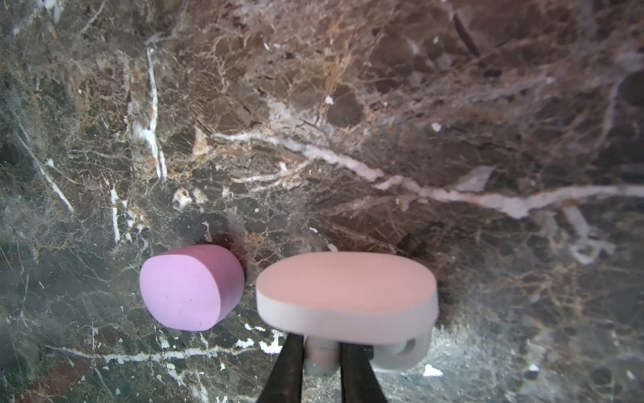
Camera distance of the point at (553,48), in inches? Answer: Approximately 3.0 inches.
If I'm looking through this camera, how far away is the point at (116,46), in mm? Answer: It's about 141 millimetres away.
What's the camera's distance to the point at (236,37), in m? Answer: Looks like 0.113 metres.
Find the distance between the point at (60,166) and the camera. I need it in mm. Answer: Looks like 181 millimetres.
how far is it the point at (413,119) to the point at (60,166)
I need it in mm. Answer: It comes to 262 millimetres.
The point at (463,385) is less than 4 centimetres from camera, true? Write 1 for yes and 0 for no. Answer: 0
